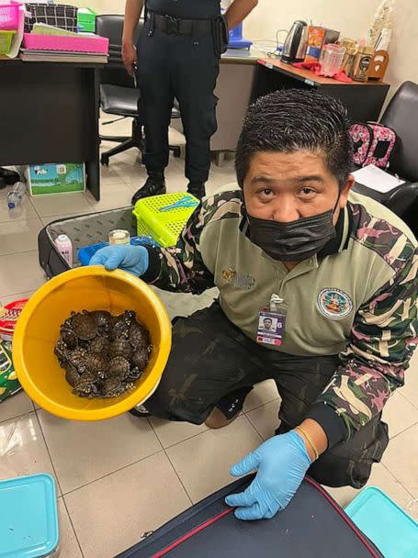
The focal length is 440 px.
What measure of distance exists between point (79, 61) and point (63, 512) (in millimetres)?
1900

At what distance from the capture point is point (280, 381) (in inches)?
47.6

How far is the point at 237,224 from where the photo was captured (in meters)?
1.10

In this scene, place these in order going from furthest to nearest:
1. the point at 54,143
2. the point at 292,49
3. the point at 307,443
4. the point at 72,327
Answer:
the point at 292,49
the point at 54,143
the point at 72,327
the point at 307,443

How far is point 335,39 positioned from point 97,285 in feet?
8.71

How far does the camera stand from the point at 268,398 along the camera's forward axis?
1.56 m

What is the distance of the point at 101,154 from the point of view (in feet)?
9.93

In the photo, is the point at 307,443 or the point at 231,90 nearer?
the point at 307,443

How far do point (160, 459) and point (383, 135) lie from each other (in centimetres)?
212

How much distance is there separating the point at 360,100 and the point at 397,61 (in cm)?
34

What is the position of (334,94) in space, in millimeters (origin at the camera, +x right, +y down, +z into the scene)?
(745, -1096, 2590)

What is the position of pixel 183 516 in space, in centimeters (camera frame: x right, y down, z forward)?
(-5, 48, 88)

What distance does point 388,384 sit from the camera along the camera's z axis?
994 mm

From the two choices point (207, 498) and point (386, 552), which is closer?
point (207, 498)

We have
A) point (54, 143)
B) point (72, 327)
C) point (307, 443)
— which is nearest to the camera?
point (307, 443)

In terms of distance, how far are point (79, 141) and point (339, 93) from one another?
5.07 ft

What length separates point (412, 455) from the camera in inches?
57.1

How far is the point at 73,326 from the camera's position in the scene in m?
1.08

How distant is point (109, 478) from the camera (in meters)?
1.26

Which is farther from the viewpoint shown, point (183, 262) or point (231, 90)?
point (231, 90)

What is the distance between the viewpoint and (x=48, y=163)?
247 cm

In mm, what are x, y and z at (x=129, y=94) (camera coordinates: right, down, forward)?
(-519, -1195, 2840)

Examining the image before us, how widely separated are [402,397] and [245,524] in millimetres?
1028
